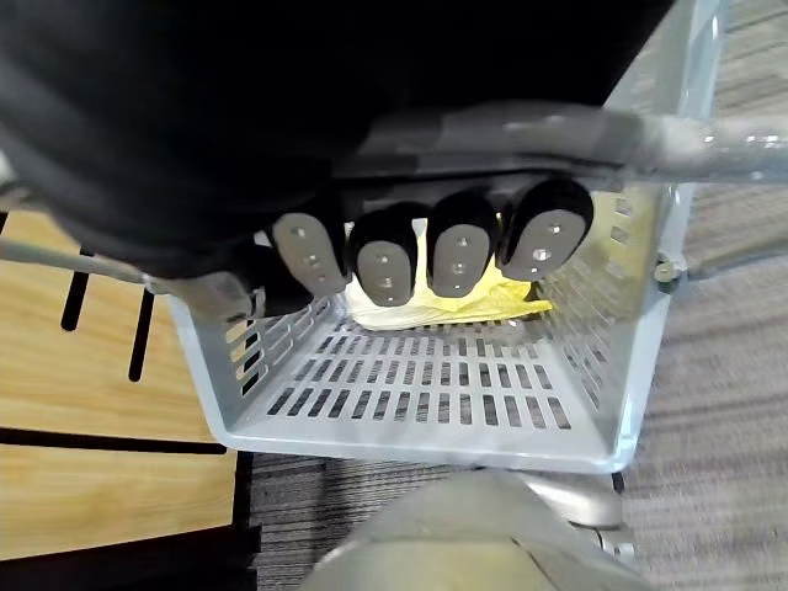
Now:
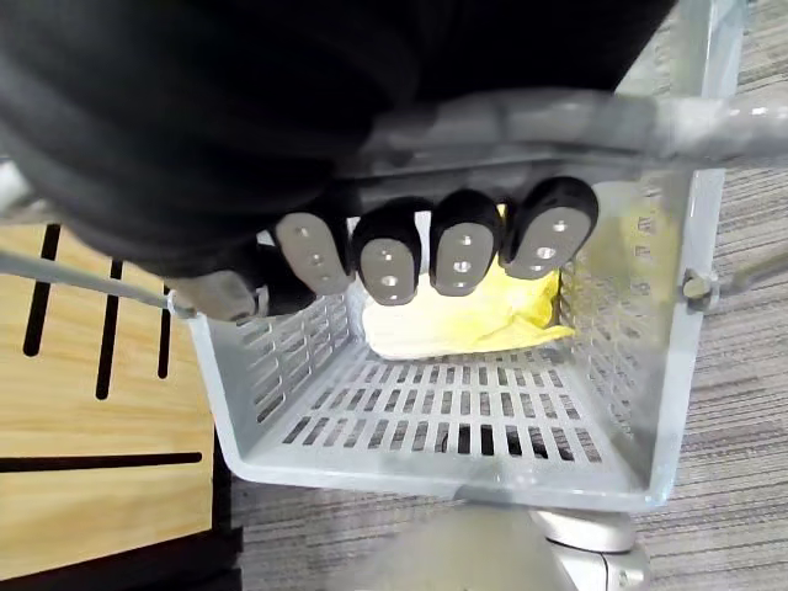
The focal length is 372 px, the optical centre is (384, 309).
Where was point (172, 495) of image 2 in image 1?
[196, 486]
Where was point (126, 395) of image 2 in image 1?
[158, 380]
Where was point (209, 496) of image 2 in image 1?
[231, 491]
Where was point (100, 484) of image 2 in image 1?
[127, 467]
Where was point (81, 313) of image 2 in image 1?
[121, 297]
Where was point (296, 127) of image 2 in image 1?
on the gripper
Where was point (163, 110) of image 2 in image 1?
on the gripper
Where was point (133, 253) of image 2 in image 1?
on the gripper
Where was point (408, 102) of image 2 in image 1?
on the gripper
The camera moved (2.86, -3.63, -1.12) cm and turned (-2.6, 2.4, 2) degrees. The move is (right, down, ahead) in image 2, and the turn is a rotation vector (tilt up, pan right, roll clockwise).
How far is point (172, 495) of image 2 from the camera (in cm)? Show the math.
Match in image 1: (196, 486)
Lens distortion: small
With the camera's turn undone = (196, 486) rotated by (2.6, -2.4, -2) degrees = (186, 476)
Disparity in y = 476 - 495 = -19 px
Pixels from centre = 476 - 309 = 167 px
Depth = (focal length · move down - pixels from centre · move ahead) / disparity = (372 · (-3.63) - 167 · (-1.12)) / (-19) = (-1350.36 - (-187.04)) / (-19) = -1163.32 / (-19) = 61.2 cm
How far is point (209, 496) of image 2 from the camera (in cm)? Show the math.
Match in image 1: (231, 491)
Lens distortion: small
With the camera's turn undone = (231, 491) rotated by (2.6, -2.4, -2) degrees = (222, 479)
Disparity in y = 479 - 496 = -17 px
Pixels from centre = 479 - 309 = 170 px
Depth = (focal length · move down - pixels from centre · move ahead) / disparity = (372 · (-3.63) - 170 · (-1.12)) / (-17) = (-1350.36 - (-190.4)) / (-17) = -1159.96 / (-17) = 68.2 cm
